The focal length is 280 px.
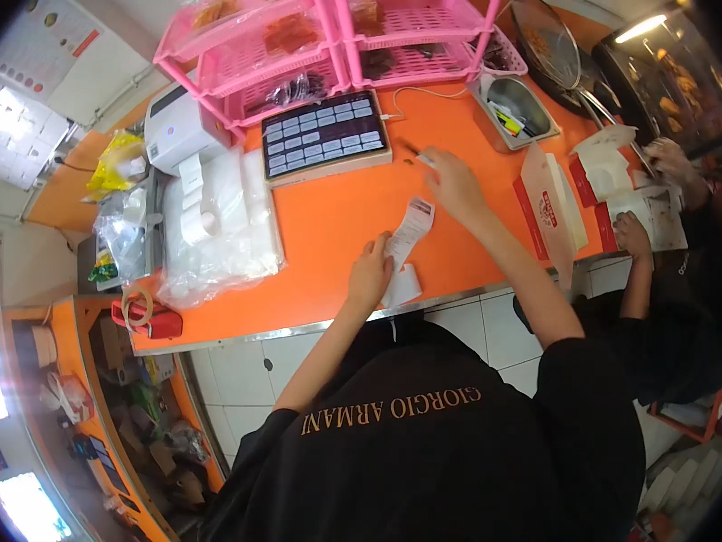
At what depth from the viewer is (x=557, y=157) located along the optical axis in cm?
55.2

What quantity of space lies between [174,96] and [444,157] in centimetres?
61.2

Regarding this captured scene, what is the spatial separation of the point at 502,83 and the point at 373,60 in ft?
1.049

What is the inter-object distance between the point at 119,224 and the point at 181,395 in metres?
1.308

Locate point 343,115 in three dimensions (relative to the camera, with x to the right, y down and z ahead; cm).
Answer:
(-3.5, -32.5, 51.3)

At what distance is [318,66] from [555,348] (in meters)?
1.892

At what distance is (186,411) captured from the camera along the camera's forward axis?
4.225 ft

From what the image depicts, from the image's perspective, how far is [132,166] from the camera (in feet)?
1.529

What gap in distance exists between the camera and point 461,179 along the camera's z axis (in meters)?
0.369

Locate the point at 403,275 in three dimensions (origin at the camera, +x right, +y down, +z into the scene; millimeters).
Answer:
(79, 9, 513)

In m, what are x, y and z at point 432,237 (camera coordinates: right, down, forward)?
(0.156, -0.072, 0.585)

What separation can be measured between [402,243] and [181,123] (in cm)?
54.5

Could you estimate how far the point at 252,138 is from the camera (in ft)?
1.912

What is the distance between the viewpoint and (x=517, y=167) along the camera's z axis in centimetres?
50.3

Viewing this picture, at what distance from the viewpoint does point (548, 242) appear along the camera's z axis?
43.2 centimetres

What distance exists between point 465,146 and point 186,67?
0.779 metres

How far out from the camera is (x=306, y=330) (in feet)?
1.753

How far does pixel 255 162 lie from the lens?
21.88 inches
